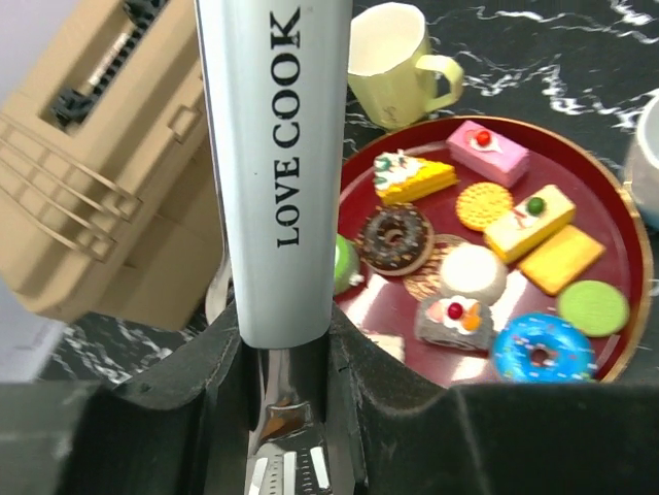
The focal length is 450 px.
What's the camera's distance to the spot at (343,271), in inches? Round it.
17in.
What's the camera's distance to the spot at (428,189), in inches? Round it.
17in.
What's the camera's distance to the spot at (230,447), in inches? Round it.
3in.
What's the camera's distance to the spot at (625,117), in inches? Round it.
16in.
